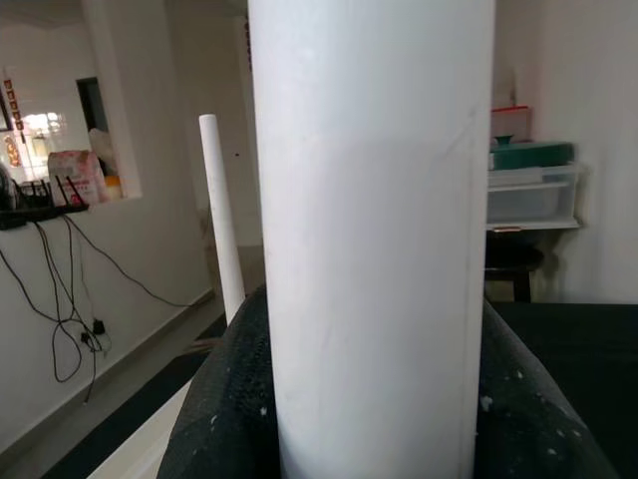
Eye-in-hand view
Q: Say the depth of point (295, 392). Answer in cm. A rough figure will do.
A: The depth is 6 cm.
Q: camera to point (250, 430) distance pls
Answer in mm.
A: Estimated at 60 mm.
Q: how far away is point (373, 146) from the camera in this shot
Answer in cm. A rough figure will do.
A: It's roughly 6 cm from the lens.
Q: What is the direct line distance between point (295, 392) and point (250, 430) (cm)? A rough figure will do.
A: Around 1 cm.
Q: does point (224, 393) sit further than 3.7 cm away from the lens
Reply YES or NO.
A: YES.
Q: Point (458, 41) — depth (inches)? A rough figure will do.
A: Its depth is about 2 in.
